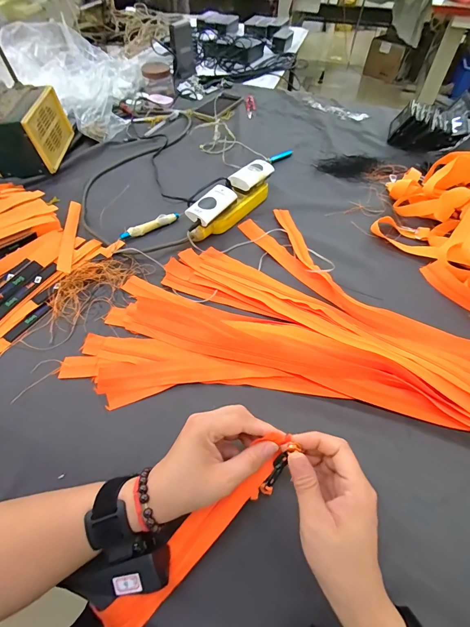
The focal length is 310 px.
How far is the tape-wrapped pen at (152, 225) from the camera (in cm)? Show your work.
Opposite edges: (119, 239), (178, 214)
True size parallel to the image plane ≈ 12.7 cm
Size in pixels = √((178 − 119)² + (239 − 214)²) = 64 px
Depth = focal length × true size ÷ size in pixels = 310 × 12.7 ÷ 64 = 61.5 cm
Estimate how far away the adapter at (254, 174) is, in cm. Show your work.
Opposite edges: (232, 187), (270, 163)
True size parallel to the image plane ≈ 9.3 cm
Size in pixels = √((270 − 232)² + (187 − 163)²) = 45 px
Depth = focal length × true size ÷ size in pixels = 310 × 9.3 ÷ 45 = 64.1 cm
